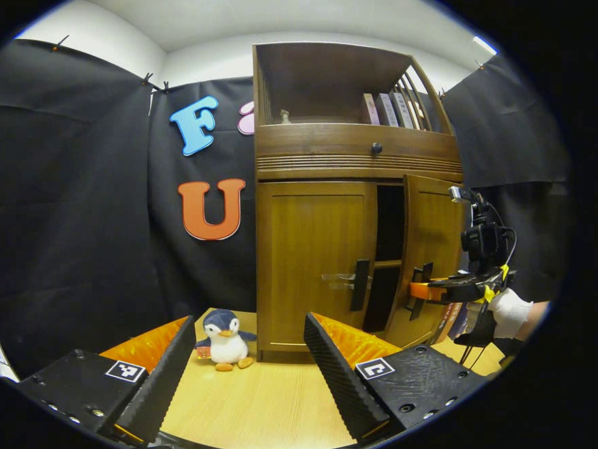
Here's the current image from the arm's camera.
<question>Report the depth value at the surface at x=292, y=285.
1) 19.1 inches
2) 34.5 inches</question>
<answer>1)</answer>
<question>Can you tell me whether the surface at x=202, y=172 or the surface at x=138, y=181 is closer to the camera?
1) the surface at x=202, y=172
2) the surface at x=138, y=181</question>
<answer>2)</answer>
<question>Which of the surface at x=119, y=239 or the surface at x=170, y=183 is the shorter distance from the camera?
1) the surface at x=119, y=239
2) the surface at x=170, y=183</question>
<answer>1)</answer>
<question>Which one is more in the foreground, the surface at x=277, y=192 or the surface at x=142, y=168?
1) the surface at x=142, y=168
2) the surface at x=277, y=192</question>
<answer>2)</answer>
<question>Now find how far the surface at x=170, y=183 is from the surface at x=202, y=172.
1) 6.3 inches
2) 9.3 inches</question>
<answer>1)</answer>
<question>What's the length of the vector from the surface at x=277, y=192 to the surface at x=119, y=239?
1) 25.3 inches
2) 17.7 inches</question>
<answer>1)</answer>
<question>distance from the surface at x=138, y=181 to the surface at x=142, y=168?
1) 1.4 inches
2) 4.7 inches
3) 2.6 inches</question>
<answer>3)</answer>
